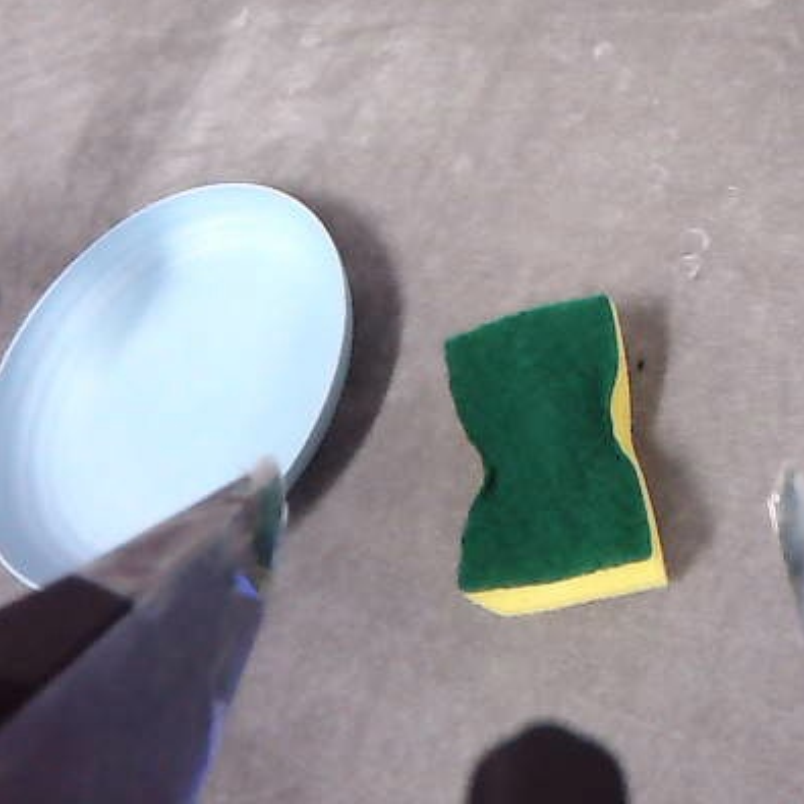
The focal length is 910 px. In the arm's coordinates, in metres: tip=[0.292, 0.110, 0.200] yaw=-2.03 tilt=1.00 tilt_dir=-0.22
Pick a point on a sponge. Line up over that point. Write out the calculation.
Sponge: pixel (548, 450)
Going straight down, the gripper lands at: (736, 722)
Error right in the picture ≈ -0.047 m
Error up in the picture ≈ 0.080 m
Picture right, in the arm's axes = (cos(yaw), sin(yaw)) = (cos(-2.03), sin(-2.03)) = (-0.443, -0.896)
Picture up, in the arm's axes = (-sin(yaw), cos(yaw)) = (0.896, -0.443)
Move = error right × picture right + error up × picture up = -0.047 × (-0.443, -0.896) + 0.080 × (0.896, -0.443) = (0.093, 0.007) m
Goal = tip + move = (0.292, 0.110) + (0.093, 0.007) = (0.385, 0.117) m
Distance to move = √(0.093² + 0.007²) = 0.093 m
Lined up before moving (within 0.02 m)? 0.093 ≥ 0.02, so no
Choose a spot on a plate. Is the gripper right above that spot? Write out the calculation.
Plate: pixel (149, 375)
Going straight down, the gripper lands at: (736, 722)
Error right in the picture ≈ -0.256 m
Error up in the picture ≈ 0.165 m
Picture right, in the arm's axes = (cos(yaw), sin(yaw)) = (cos(-2.03), sin(-2.03)) = (-0.443, -0.896)
Picture up, in the arm's axes = (-sin(yaw), cos(yaw)) = (0.896, -0.443)
Move = error right × picture right + error up × picture up = -0.256 × (-0.443, -0.896) + 0.165 × (0.896, -0.443) = (0.261, 0.156) m
Goal = tip + move = (0.292, 0.110) + (0.261, 0.156) = (0.553, 0.266) m
Distance to move = √(0.261² + 0.156²) = 0.304 m
Lined up (within 0.02 m)? 0.304 ≥ 0.02, so no
